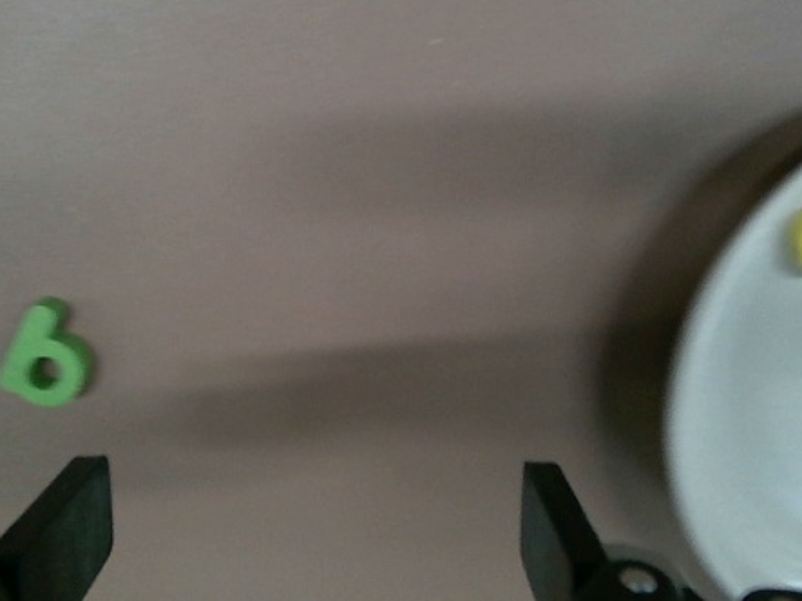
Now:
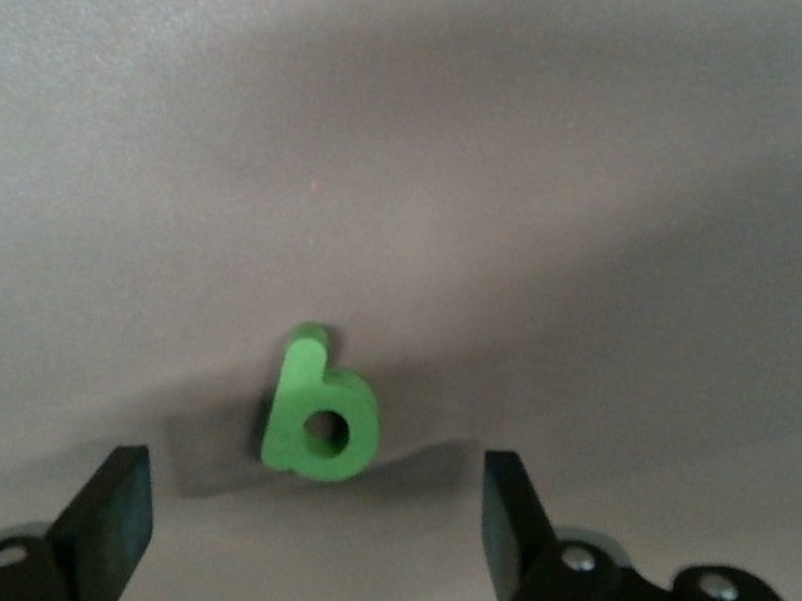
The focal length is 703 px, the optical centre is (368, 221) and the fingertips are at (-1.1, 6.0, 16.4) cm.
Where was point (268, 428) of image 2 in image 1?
[5, 361]
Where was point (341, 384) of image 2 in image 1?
[63, 342]
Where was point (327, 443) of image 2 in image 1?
[44, 379]
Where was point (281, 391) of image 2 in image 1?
[16, 339]
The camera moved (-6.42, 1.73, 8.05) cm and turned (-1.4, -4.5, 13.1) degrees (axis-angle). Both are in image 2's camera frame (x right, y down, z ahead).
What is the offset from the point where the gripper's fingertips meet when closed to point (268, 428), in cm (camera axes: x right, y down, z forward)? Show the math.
Match in image 1: (5, 361)
Lens distortion: small
With the camera's turn undone = (5, 361) rotated by (1.4, 4.5, -13.1) degrees = (111, 408)
Disparity in x = 111 - 268 = -157 px
Pixels from centre = 111 - 368 = -257 px
Depth = (focal length * move right - pixels from centre * move ahead) / disparity = (703 * (-6.42) - (-257) * 8.05) / (-157) = (-4513.26 - (-2068.85)) / (-157) = -2444.41 / (-157) = 15.6 cm
Right of the camera = (x - centre x) * depth / focal length = (268 - 368) * 15.6 / 703 = -2.2 cm
Down from the camera = (y - centre y) * depth / focal length = (428 - 221) * 15.6 / 703 = 4.6 cm
From the fingertips = (right, down, depth) - fingertips = (-2.2, 4.6, 15.6) - (-1.1, 6.0, 16.4) = (-1.1, -1.4, -0.8) cm
If I closed now, would that point be between the fingertips? maybe
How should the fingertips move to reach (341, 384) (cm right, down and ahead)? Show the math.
Match in image 1: (63, 342)
Lens distortion: small
With the camera's turn undone = (63, 342) rotated by (1.4, 4.5, -13.1) degrees = (159, 379)
Disparity in x = 159 - 341 = -182 px
Pixels from centre = 159 - 368 = -209 px
Depth = (focal length * move right - pixels from centre * move ahead) / disparity = (703 * (-6.42) - (-209) * 8.05) / (-182) = (-4513.26 - (-1682.45)) / (-182) = -2830.81 / (-182) = 15.6 cm
Right of the camera = (x - centre x) * depth / focal length = (341 - 368) * 15.6 / 703 = -0.6 cm
Down from the camera = (y - centre y) * depth / focal length = (384 - 221) * 15.6 / 703 = 3.6 cm
From the fingertips = (right, down, depth) - fingertips = (-0.6, 3.6, 15.6) - (-1.1, 6.0, 16.4) = (0.5, -2.4, -0.8) cm
If I closed now, would that point be between the fingertips? no
